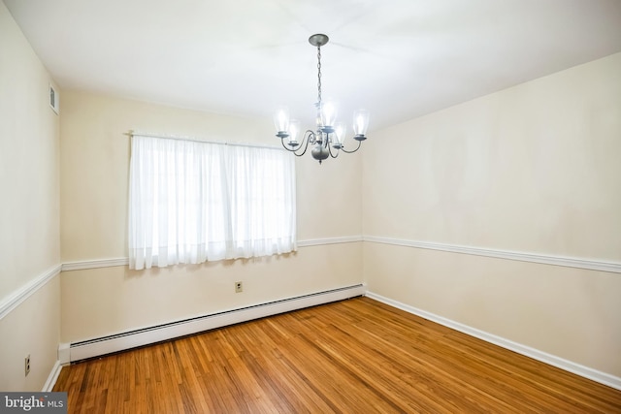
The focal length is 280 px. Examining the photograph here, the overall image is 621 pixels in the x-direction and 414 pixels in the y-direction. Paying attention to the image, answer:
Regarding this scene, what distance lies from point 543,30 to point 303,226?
3.00m

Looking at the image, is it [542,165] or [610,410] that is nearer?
[610,410]

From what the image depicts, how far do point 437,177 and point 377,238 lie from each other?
127 centimetres

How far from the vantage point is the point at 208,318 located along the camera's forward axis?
10.5 ft

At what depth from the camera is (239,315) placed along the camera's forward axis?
11.1 ft

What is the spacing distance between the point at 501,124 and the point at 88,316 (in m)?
4.35

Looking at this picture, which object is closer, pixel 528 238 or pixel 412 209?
pixel 528 238

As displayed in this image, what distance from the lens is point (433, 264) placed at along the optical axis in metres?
3.44

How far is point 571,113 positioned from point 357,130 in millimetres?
1879

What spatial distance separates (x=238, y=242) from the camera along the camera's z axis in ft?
11.2

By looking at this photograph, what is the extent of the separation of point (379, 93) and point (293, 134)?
1311 millimetres

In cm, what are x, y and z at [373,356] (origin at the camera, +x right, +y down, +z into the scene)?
(58, 137, 262)

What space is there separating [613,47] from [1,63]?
3.90m

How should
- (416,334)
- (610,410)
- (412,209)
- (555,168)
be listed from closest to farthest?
(610,410), (555,168), (416,334), (412,209)

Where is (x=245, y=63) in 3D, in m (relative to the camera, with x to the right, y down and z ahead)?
(-0.51, -1.11, 2.20)

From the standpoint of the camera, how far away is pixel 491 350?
2.72 m

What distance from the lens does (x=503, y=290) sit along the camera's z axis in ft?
9.20

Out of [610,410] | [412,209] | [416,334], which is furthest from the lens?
[412,209]

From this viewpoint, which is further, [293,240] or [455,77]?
[293,240]

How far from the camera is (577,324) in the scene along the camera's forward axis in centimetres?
233

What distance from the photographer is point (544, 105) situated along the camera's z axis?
251 cm

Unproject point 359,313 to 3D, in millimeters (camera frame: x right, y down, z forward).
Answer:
(635, 1383, 3686)

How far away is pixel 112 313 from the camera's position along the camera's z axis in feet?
9.02
